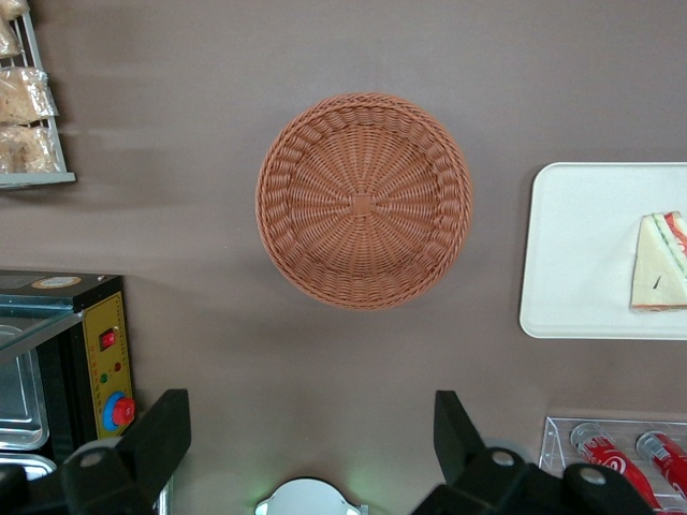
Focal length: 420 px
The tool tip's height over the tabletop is 47.6 cm.
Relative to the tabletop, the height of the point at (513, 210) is 0.0 cm.
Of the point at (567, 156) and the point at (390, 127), the point at (390, 127) is higher.
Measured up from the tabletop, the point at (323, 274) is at 2.4 cm.
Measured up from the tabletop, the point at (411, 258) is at 1.9 cm.
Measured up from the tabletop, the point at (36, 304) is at 12.3 cm.
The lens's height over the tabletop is 62.2 cm.
